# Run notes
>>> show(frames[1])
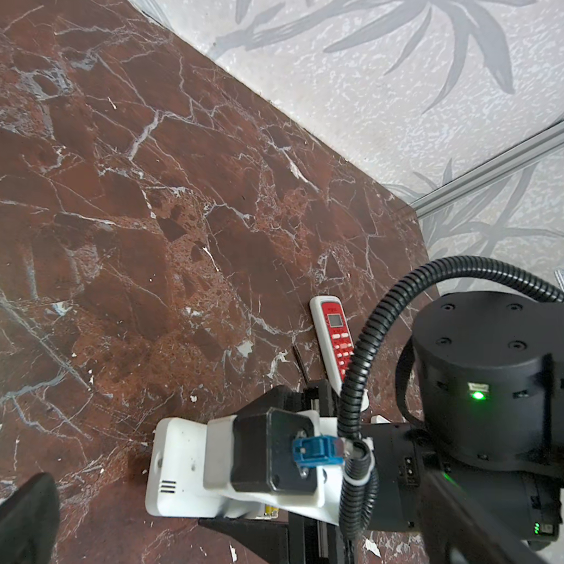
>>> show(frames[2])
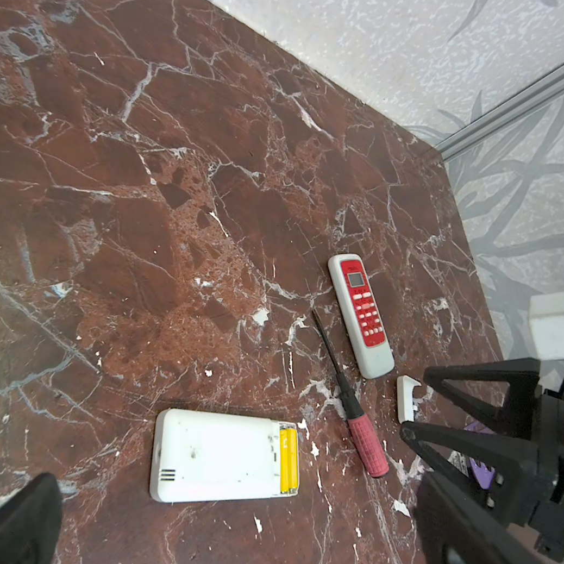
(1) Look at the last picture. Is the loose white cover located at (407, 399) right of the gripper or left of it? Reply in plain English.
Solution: Aligning the TCP with the loose white cover located at (407, 399) requires a shift to the right.
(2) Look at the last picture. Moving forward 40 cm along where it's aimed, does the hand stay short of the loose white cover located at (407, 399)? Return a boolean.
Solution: False
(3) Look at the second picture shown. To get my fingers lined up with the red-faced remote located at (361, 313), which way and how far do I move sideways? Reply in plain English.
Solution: The left/right displacement of the red-faced remote located at (361, 313) relative to the tool tip is 14.2 cm right.
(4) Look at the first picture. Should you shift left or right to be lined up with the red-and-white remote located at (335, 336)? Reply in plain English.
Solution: To line up with the red-and-white remote located at (335, 336), the gripper must shift right.
